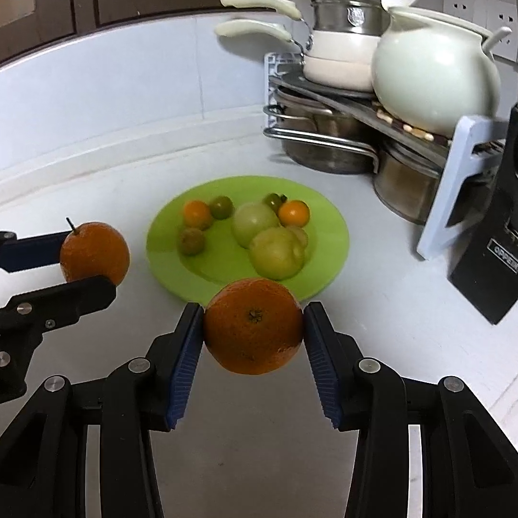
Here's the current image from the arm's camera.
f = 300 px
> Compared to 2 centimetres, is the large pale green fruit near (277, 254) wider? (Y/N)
Y
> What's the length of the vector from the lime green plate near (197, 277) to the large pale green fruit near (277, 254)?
8.2 centimetres
